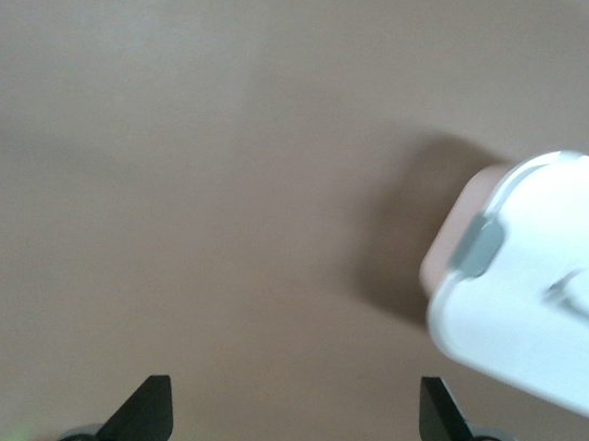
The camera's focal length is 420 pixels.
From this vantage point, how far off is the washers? I can't see the washers here.
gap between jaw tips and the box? About 11.9 inches
